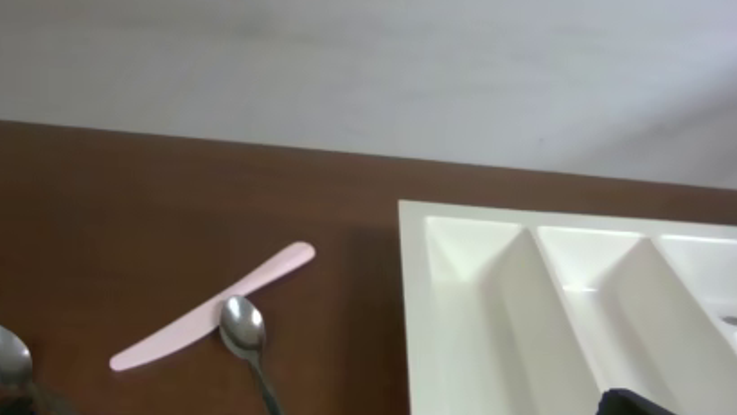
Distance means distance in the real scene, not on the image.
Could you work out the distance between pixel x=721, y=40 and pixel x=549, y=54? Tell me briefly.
~15.1 centimetres
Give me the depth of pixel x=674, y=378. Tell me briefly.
Somewhere near 35.1 centimetres.
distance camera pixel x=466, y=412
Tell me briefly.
About 32.6 centimetres.
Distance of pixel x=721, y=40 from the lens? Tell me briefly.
Its depth is about 55.8 centimetres.
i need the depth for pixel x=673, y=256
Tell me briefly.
42.3 centimetres from the camera.
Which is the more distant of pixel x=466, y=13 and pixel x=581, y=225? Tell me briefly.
Pixel x=466, y=13.
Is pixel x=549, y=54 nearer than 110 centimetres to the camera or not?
yes
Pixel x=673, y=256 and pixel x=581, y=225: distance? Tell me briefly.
It's about 6.6 centimetres.
